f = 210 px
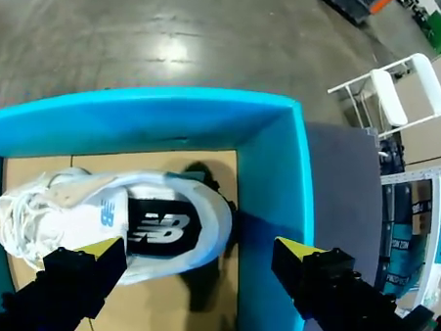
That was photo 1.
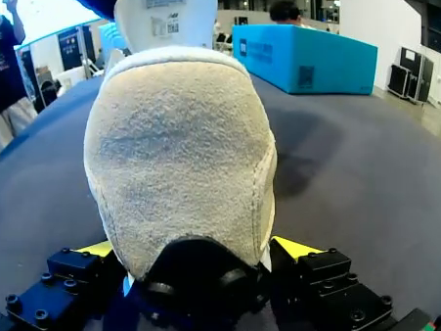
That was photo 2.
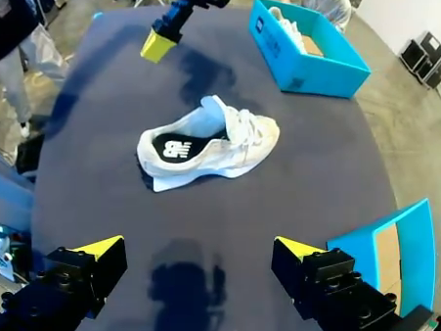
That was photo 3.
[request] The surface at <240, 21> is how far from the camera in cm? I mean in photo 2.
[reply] 571.9 cm.
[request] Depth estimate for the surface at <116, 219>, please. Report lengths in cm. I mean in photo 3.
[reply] 34.7 cm.
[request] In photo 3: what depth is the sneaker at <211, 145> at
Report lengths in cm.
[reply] 31.3 cm.
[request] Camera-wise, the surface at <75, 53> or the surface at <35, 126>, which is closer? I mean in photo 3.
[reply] The surface at <75, 53>.
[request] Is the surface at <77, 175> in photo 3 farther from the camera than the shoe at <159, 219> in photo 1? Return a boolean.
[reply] True
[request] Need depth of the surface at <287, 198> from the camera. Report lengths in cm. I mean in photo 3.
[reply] 41.9 cm.
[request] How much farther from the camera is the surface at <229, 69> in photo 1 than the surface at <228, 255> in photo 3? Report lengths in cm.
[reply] 82.9 cm.
